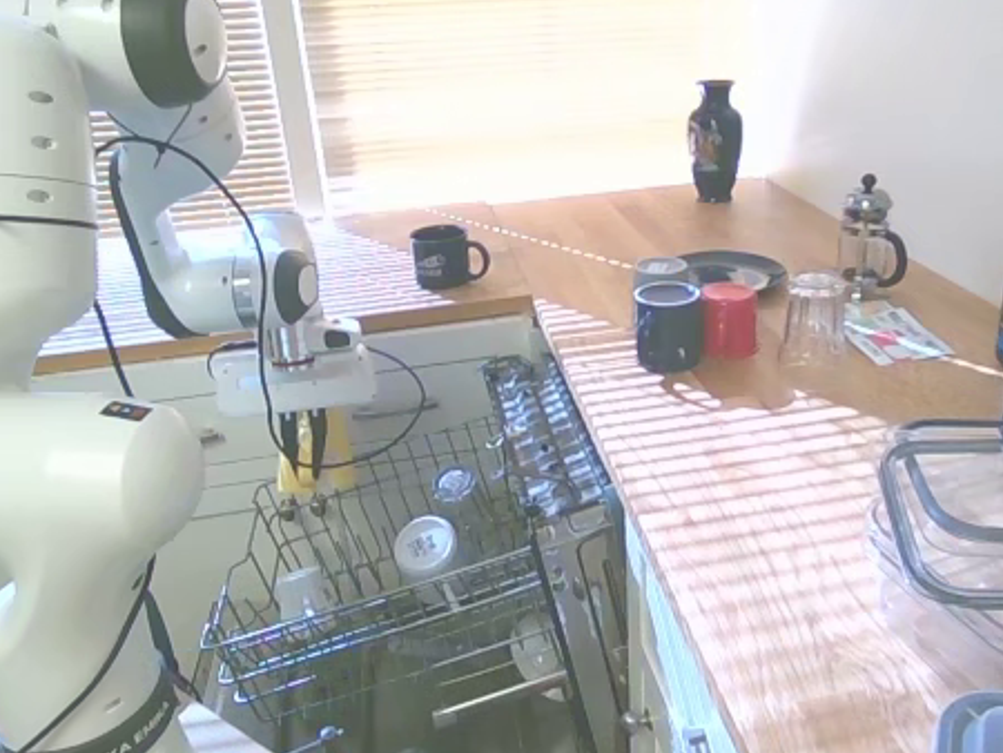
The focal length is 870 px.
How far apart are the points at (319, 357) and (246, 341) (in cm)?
9.5
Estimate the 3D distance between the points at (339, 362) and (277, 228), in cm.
19.2
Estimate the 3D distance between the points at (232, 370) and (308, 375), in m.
0.092
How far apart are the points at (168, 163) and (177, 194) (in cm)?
4.5
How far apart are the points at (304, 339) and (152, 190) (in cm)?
29.9
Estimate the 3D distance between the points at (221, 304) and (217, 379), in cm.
17.0
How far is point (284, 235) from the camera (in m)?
1.024
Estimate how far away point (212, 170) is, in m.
0.809
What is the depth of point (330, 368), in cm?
111.8
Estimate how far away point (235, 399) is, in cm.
110.3
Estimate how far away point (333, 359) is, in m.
1.113
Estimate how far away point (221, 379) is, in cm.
109.4
